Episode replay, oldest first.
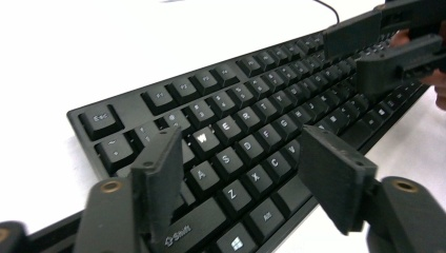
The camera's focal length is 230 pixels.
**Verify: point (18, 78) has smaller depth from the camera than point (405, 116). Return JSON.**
{"answer": true}

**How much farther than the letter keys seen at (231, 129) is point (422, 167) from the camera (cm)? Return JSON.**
{"answer_cm": 6.7}

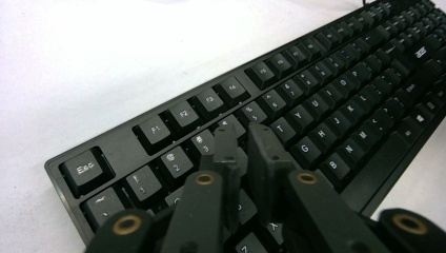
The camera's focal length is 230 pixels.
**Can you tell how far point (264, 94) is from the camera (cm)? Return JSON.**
{"answer_cm": 15.4}

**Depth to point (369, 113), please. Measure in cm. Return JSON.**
{"answer_cm": 17.4}

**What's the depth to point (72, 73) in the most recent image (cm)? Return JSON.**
{"answer_cm": 15.4}

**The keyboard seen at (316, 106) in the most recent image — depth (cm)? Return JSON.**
{"answer_cm": 16.0}

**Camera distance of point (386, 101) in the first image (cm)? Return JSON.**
{"answer_cm": 22.7}

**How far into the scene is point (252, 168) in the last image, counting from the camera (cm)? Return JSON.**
{"answer_cm": 9.8}

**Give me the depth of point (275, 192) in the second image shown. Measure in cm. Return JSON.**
{"answer_cm": 7.6}

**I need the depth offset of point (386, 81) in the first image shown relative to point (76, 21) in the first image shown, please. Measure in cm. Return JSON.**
{"answer_cm": -6.5}

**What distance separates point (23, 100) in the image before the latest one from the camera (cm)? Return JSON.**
{"answer_cm": 14.5}

